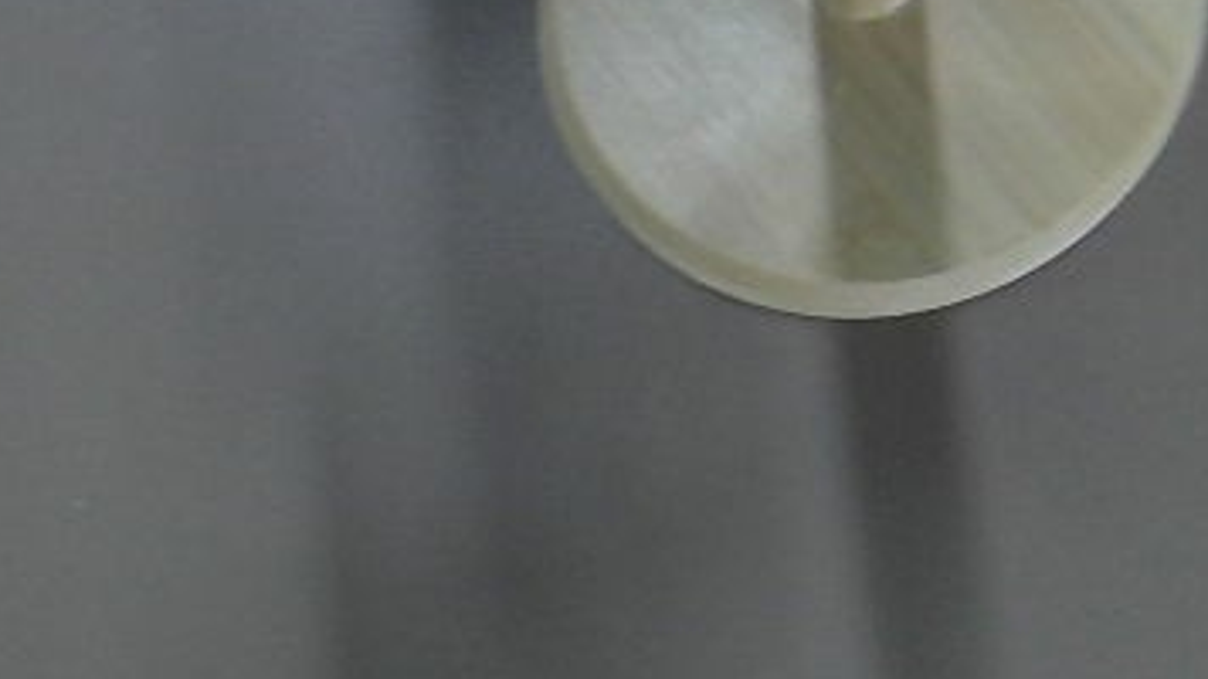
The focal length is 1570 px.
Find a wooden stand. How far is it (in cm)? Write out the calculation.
Location: (860, 83)
Opposite edges: (541, 11), (1206, 11)
Span in pixels = 1206 - 541 = 665 px
Real span ≈ 15.0 cm
Distance = focal length · real span / span in pixels = 1570 · 15.0 / 665 = 35.4 cm
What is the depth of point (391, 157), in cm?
38.9
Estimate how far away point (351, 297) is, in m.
0.39
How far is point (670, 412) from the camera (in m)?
0.37
